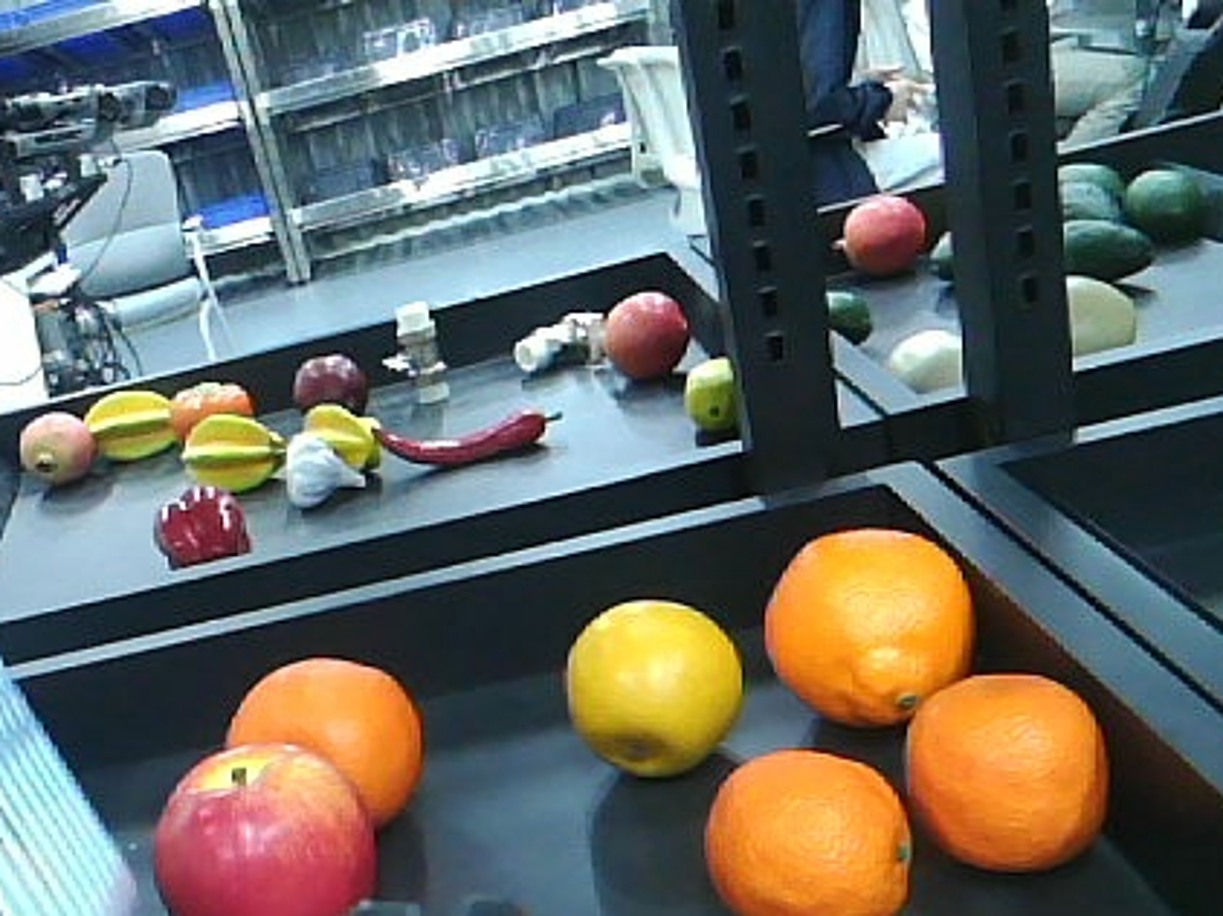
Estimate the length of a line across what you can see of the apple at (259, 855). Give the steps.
True span ~ 9.0 cm
Opposite edges: (165, 903), (359, 806)
Span in the image = sqrt((359 - 165)**2 + (903 - 806)**2) = 217 px
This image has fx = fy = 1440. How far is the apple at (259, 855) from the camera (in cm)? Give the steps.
Distance = focal length * true span / span in the image = 1440 * 9.0 / 217 = 59.7 cm
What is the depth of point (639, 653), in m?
0.665
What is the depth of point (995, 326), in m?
0.791
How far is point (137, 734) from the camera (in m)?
0.857
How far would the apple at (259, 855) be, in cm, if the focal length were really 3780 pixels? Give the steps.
Distance = focal length * true span / span in the image = 3780 * 9.0 / 217 = 156.8 cm
